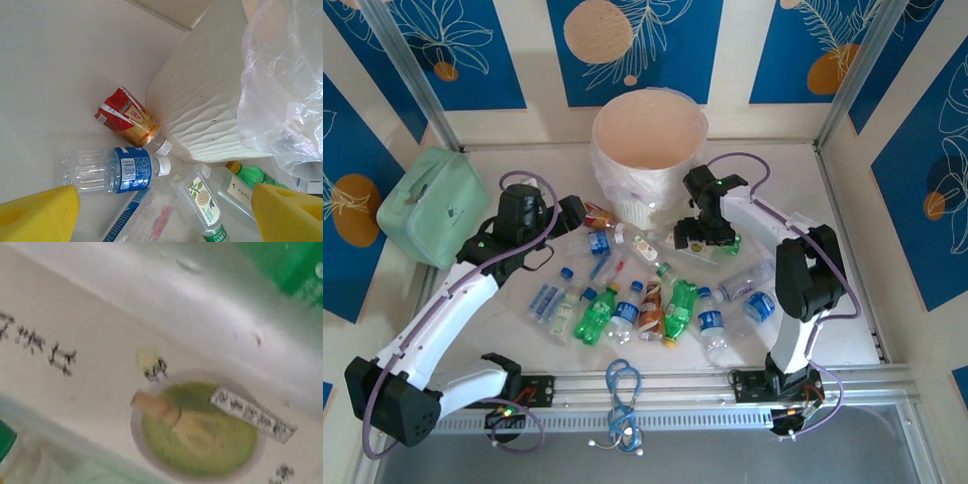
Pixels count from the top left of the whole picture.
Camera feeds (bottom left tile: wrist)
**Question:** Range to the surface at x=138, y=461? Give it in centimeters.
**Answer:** Approximately 11.3 cm.

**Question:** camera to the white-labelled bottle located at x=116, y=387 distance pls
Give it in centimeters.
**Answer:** Approximately 10.6 cm.

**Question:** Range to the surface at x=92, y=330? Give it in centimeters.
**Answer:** Approximately 10.2 cm.

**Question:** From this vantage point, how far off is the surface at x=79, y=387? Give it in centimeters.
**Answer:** Approximately 10.7 cm.

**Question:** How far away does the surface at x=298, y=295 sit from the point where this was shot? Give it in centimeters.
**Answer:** Approximately 10.4 cm.

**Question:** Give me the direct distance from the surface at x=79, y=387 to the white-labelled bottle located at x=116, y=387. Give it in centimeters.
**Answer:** Approximately 0.8 cm.

